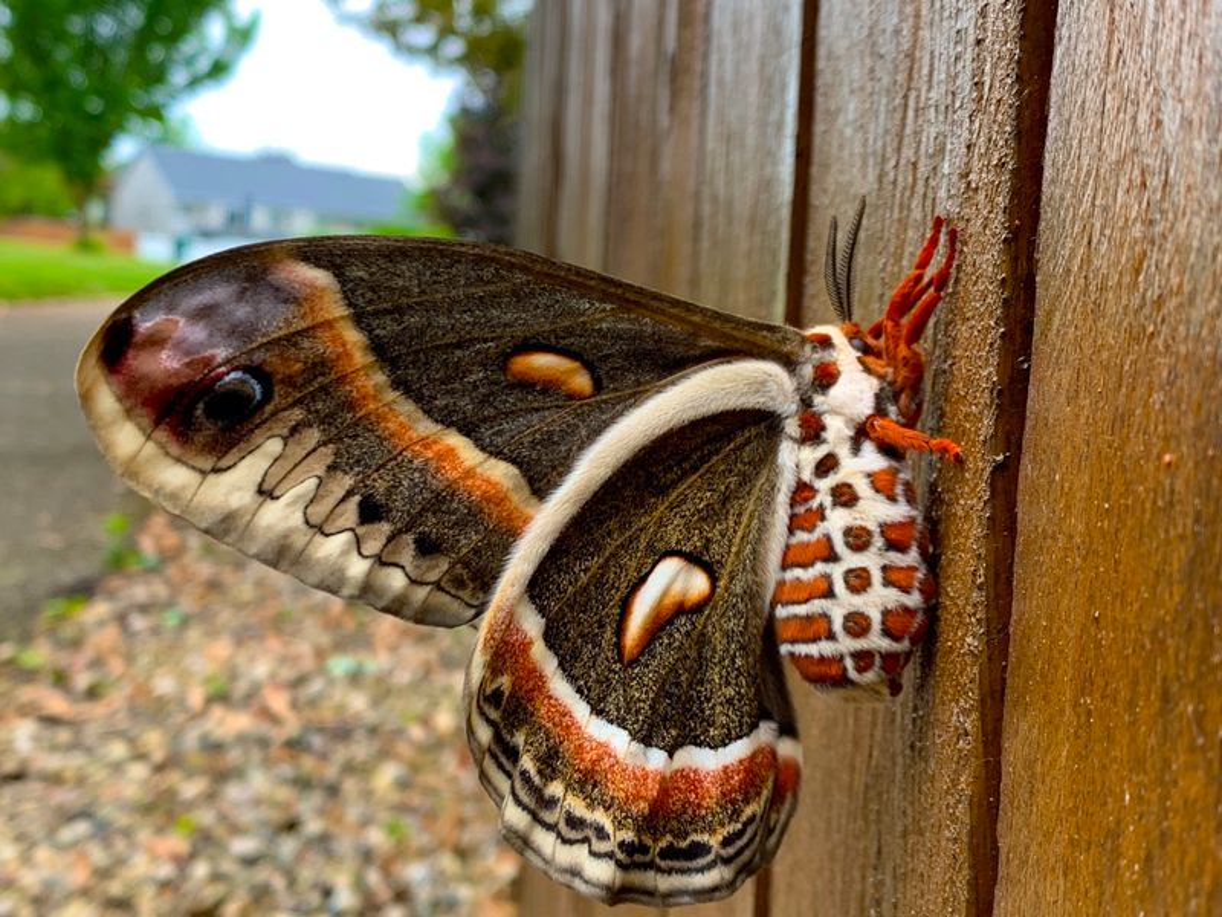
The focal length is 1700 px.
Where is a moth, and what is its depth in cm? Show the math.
Position in the image: (559, 509)
Edge pixels: (119, 307), (901, 668)
Apparent span = √((901 − 119)² + (668 − 307)²) = 861 px
Real span ≈ 7.8 cm
Distance = focal length × real span / apparent span = 1700 × 7.8 / 861 = 15.4 cm
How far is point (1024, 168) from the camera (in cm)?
12.0
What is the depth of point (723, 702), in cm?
15.1
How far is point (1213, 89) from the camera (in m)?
0.099
